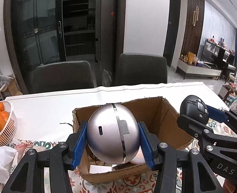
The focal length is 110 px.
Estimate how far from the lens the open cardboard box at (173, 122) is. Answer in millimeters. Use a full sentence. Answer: From the viewpoint of this photo, the open cardboard box at (173, 122) is 250 millimeters away.
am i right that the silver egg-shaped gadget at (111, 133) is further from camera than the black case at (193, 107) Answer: no
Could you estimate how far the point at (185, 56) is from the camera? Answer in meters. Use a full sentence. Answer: The camera sees the point at (185, 56) at a depth of 2.193 meters.
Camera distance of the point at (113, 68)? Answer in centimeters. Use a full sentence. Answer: Looking through the camera, the point at (113, 68) is about 163.4 centimeters away.
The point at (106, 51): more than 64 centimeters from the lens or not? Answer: yes
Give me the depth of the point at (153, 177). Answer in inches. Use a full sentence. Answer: Measured from the camera, the point at (153, 177) is 9.5 inches away.
